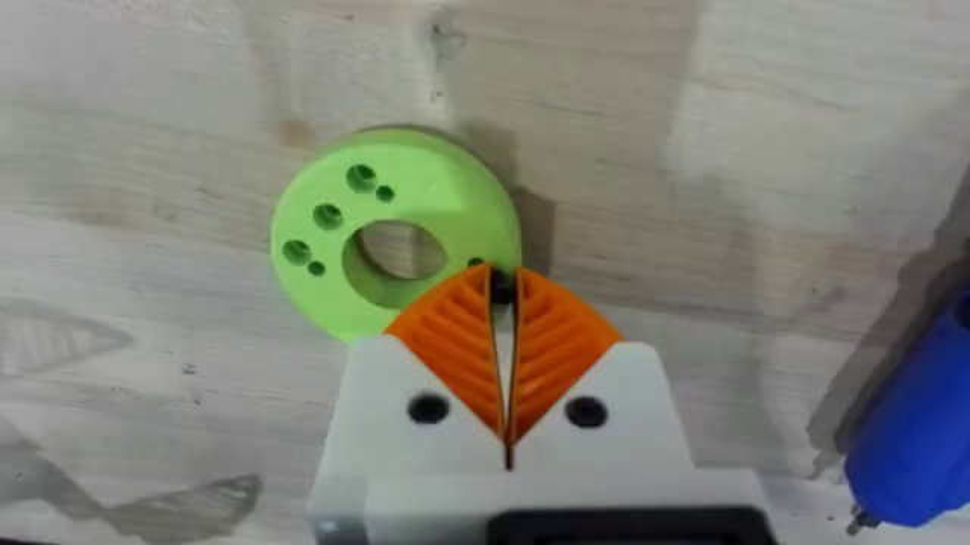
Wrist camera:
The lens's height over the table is 18.4 cm.
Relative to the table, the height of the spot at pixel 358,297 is 3.8 cm.
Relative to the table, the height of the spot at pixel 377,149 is 3.6 cm.
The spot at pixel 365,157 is 3.6 cm above the table.
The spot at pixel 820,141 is 0.0 cm above the table.
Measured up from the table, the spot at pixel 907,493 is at 4.1 cm.
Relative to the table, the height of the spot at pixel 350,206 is 3.8 cm.
